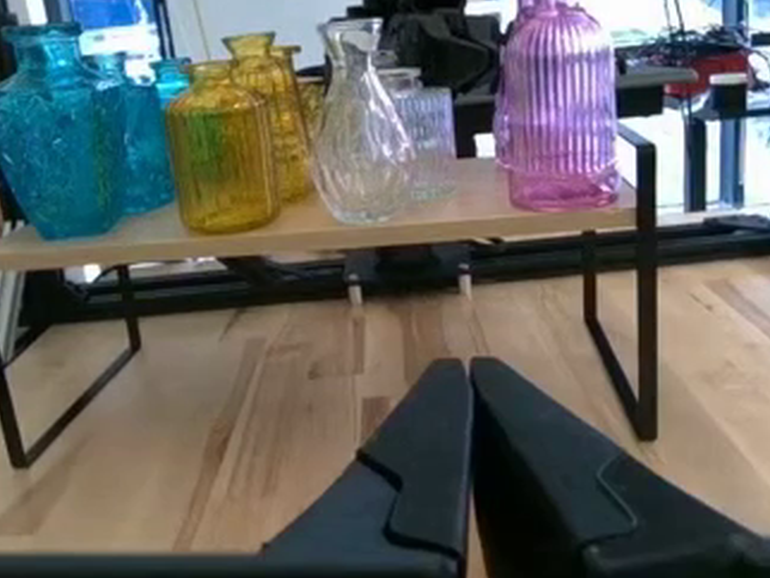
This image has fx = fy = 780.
With the camera turned upside down around its lens axis, which side of the amber vase located at (218,113) would the teal vase located at (53,111) be on, left or right?
Answer:
Right
If the amber vase located at (218,113) tows the teal vase located at (53,111) behind it, which way is the pair heading in the image, left or right?
Answer:
Right
